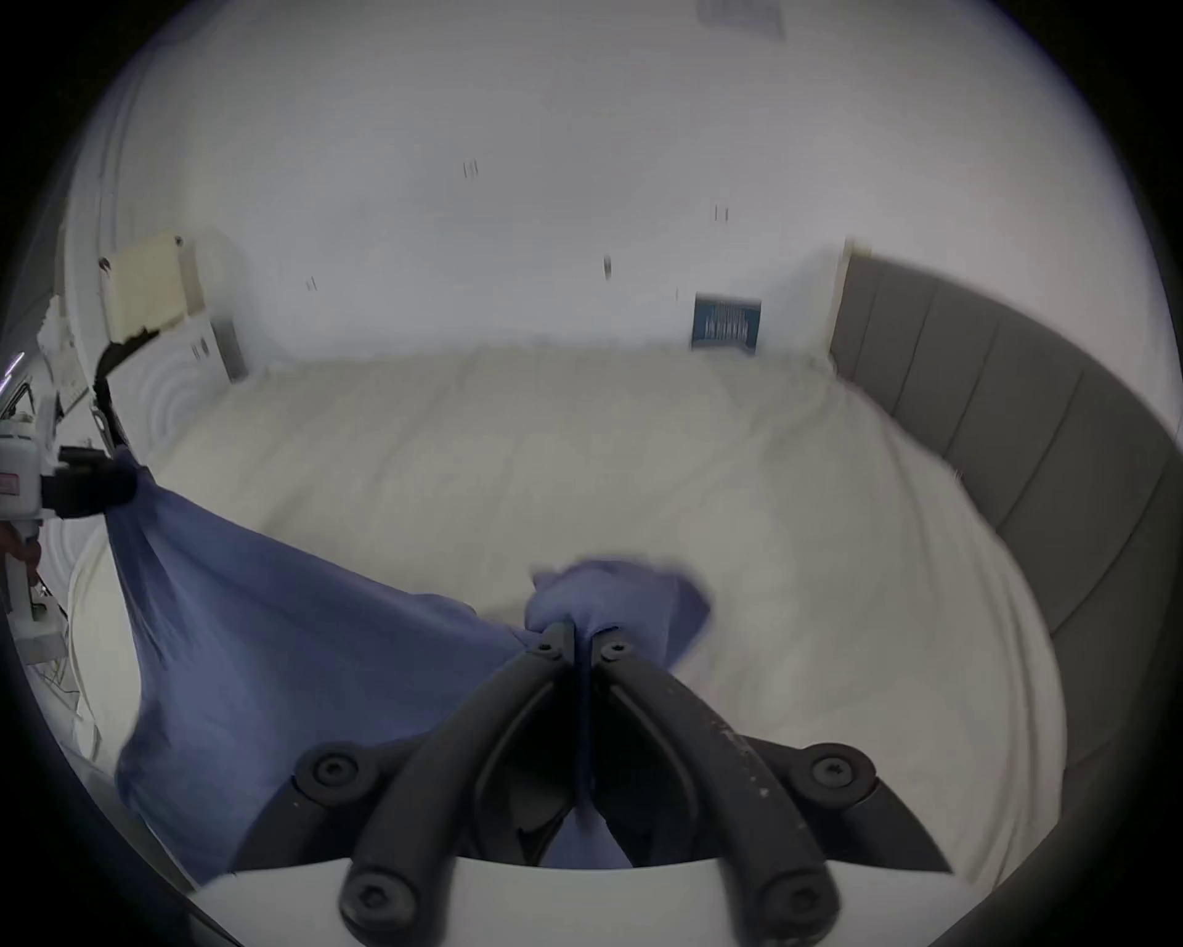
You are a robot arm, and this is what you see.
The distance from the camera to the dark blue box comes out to 81.8 centimeters.
